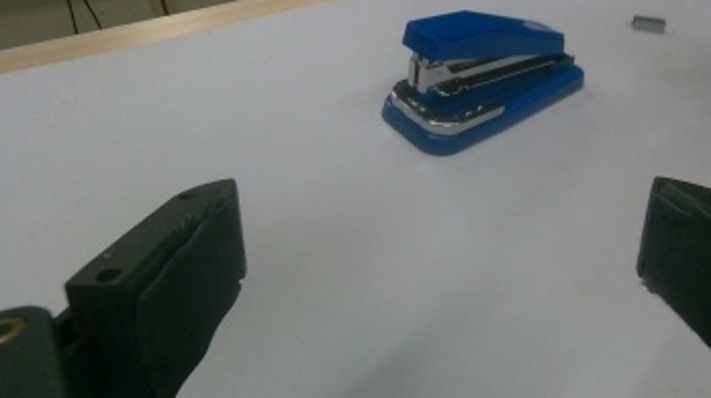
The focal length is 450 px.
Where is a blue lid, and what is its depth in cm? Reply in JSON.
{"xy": [464, 33], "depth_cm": 21.9}
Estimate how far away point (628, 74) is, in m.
0.307
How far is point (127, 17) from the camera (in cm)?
124.8
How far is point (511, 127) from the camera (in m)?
0.255
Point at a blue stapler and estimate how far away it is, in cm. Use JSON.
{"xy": [491, 70], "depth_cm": 25.3}
